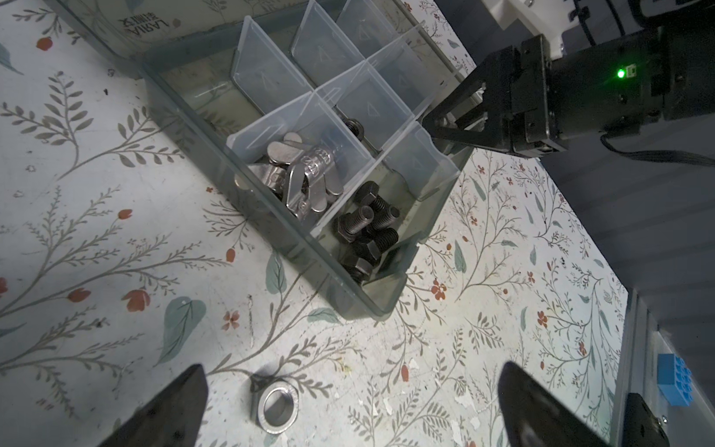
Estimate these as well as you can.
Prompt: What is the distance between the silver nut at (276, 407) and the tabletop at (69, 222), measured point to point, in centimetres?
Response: ~14.6 centimetres

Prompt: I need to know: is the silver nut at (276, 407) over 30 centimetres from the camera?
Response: No

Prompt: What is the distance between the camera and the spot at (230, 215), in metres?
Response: ~0.199 metres

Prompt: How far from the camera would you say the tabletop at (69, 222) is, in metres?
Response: ~0.152 metres

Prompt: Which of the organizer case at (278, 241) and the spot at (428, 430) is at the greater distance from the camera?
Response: The spot at (428, 430)

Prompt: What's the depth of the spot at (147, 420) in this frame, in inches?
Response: ~2.8 inches

